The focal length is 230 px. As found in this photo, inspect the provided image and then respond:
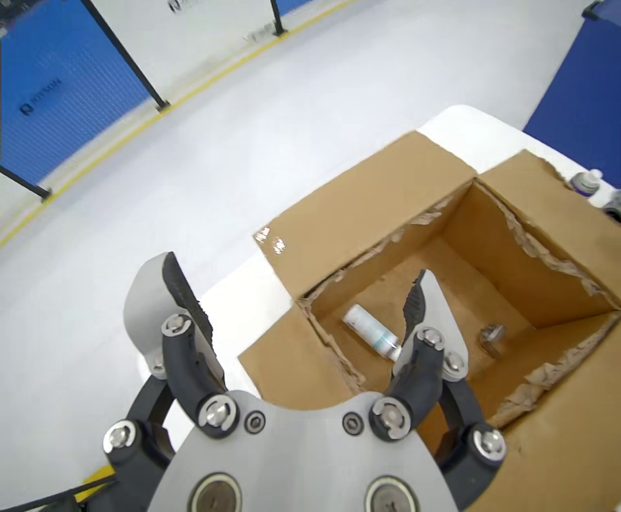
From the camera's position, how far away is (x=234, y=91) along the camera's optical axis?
204.0 centimetres

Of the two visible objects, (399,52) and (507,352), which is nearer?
(507,352)

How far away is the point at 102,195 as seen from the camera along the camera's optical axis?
1887 millimetres

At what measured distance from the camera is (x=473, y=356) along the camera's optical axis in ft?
1.169

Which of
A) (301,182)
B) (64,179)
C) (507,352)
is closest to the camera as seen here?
(507,352)

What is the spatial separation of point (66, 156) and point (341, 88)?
101.25 inches

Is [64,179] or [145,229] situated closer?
[145,229]

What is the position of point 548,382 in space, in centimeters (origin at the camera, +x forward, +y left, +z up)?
(20.4, -24.1, -11.8)

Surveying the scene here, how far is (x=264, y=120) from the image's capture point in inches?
70.41

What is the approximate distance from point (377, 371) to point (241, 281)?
31.2 centimetres

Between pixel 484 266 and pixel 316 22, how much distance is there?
10.300 feet

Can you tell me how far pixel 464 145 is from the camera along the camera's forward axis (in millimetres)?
521

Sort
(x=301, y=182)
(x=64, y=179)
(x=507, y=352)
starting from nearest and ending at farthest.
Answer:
(x=507, y=352) → (x=301, y=182) → (x=64, y=179)

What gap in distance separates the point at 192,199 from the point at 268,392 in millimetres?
1625

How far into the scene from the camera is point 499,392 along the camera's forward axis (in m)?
0.247

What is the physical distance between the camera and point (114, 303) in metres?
1.438

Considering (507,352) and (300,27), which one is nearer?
(507,352)

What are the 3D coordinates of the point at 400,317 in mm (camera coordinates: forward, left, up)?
(403, -172, -98)

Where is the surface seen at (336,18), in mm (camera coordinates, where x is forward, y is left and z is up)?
(2228, -359, 2489)

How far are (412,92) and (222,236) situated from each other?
1657mm

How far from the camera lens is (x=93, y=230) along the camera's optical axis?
5.732 feet

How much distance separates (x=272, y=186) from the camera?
1511 mm

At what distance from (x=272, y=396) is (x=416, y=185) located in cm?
33.8
